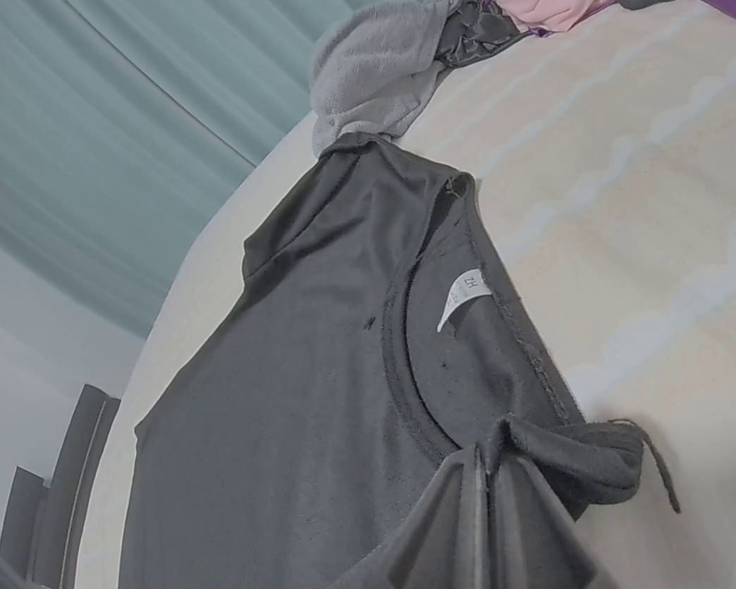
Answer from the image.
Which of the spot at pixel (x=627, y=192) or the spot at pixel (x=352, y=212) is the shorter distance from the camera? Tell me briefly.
That's the spot at pixel (x=627, y=192).
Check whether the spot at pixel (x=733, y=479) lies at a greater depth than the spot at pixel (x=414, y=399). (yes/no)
No.
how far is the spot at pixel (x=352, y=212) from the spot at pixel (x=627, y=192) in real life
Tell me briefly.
Somewhere around 212 mm.
